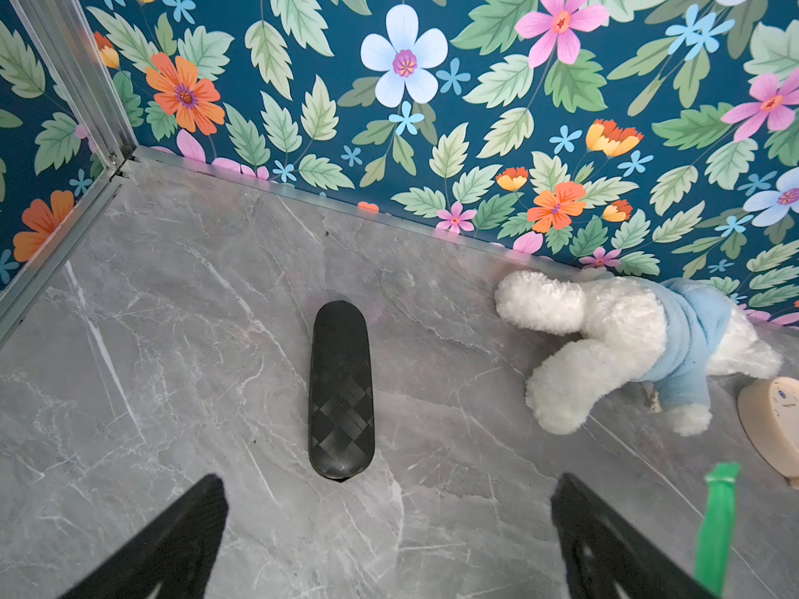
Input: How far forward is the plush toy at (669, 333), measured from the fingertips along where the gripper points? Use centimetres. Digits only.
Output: 24.3
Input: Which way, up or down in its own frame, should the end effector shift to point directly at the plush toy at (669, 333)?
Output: down
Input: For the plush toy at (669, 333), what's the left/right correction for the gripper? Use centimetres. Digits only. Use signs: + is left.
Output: -29.5
